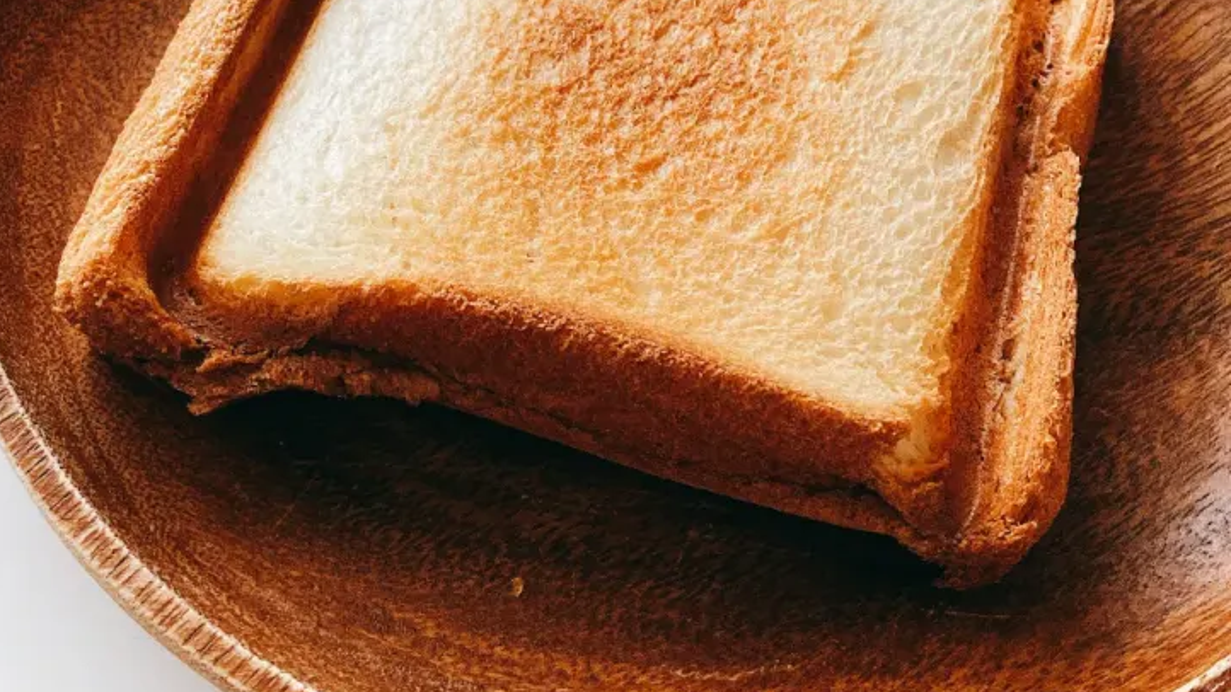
- How far is the toasted bread slice from where the picture was taken? Use a full sentence.
- From the viewpoint of this photo, the toasted bread slice is 34.8 cm away.
- What's the range from the camera to the golden brown toast crust? Use a full sentence.
- The golden brown toast crust sits 33.4 cm from the camera.
- I'd like the distance from the camera to pixel column 389, row 314. Use a full sentence.
- The z-distance from the camera to pixel column 389, row 314 is 33.7 cm.
- What's the range from the camera to pixel column 486, row 265? Use a full sentence.
- The camera sees pixel column 486, row 265 at a depth of 33.9 cm.
- Could you estimate how far pixel column 411, row 106 is from the camera? Use a full sentence.
- Seen from the camera, pixel column 411, row 106 lies at a depth of 35.2 cm.
- Give me the depth of pixel column 737, row 350. Use a full sentence.
- The distance from the camera to pixel column 737, row 350 comes out to 33.4 cm.
